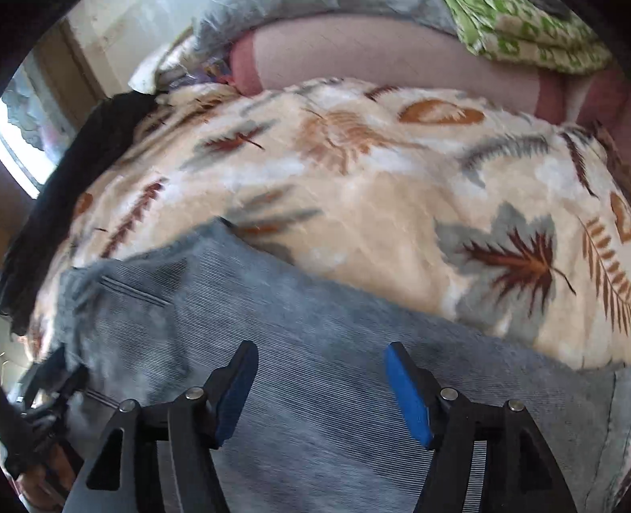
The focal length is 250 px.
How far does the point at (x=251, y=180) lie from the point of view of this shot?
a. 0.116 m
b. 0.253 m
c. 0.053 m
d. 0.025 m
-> b
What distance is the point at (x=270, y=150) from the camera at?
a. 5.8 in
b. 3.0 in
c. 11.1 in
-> c
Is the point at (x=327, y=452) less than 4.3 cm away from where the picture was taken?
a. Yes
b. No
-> b
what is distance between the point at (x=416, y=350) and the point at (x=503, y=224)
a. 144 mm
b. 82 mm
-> a
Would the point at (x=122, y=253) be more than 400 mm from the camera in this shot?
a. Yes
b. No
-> b
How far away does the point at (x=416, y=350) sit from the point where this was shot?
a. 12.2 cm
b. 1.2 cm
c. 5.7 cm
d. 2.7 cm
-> a
